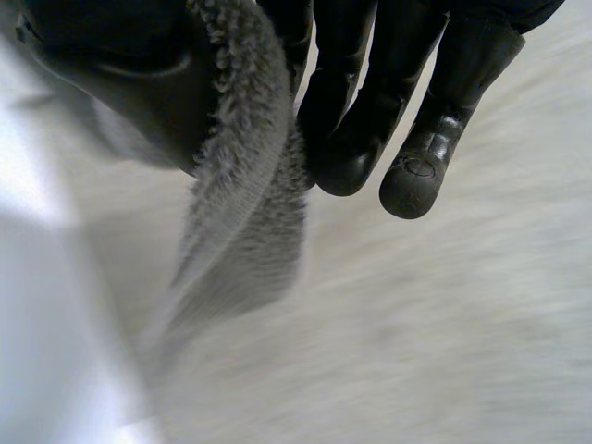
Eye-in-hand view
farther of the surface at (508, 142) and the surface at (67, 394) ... the surface at (508, 142)
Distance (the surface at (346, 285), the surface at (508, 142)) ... 33.8 cm
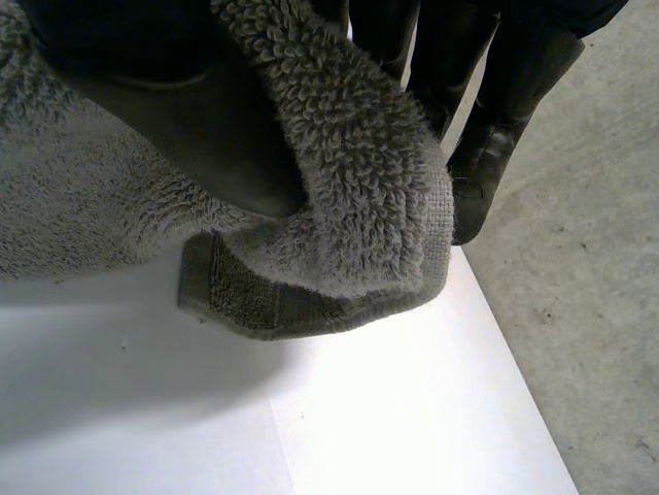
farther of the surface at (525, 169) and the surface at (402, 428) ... the surface at (525, 169)
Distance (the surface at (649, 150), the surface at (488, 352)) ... 36.7 cm
